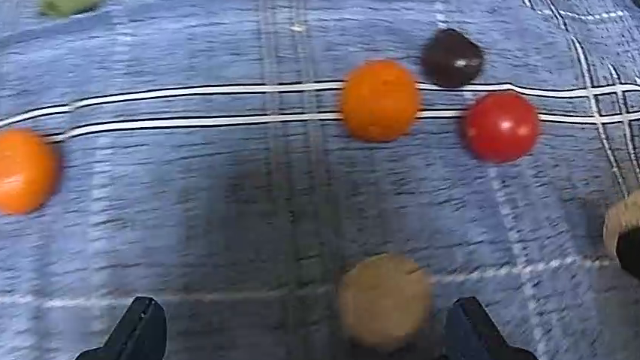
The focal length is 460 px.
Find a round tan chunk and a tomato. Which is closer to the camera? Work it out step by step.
Round tan chunk: pixel (385, 289), depth ≈ 13.4 cm
Tomato: pixel (502, 123), depth ≈ 16.1 cm
Depths: 13.4 < 16.1
Answer: round tan chunk
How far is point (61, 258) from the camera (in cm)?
15.3
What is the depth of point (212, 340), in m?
0.144
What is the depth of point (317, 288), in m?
0.155
